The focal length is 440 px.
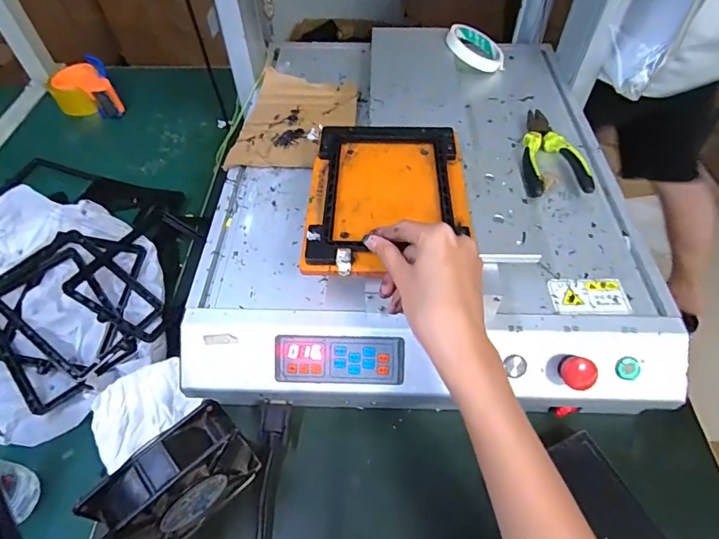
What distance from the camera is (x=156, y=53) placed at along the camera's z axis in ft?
6.84

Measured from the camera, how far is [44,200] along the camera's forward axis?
0.54 metres

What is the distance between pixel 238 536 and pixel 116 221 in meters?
0.38

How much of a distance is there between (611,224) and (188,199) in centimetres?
58.2

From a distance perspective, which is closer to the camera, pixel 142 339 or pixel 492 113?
pixel 142 339

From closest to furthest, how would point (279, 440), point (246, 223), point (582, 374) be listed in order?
point (582, 374) → point (279, 440) → point (246, 223)

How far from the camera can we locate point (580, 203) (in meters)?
0.49

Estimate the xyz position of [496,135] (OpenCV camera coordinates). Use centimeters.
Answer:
(17.7, -17.2, 56.4)

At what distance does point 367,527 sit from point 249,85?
0.58m

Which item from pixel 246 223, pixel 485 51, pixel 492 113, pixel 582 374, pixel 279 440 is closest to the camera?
pixel 582 374

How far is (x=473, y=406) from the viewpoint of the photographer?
0.939 feet

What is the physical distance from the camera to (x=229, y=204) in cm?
49.7

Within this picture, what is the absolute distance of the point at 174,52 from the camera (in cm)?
211.9

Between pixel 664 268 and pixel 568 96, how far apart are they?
104.9 centimetres

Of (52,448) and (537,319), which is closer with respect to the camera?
(537,319)

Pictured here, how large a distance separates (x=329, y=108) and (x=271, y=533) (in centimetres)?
50.0

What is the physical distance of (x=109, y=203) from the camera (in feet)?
2.22

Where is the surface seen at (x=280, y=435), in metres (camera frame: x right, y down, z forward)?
(-0.079, 0.166, 0.435)

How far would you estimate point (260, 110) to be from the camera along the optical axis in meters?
0.58

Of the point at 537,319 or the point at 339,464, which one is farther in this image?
the point at 339,464

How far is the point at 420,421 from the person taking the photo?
0.46 m

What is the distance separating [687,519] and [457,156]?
411mm

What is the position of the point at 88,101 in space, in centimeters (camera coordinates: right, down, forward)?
(-49.4, -30.7, 79.7)
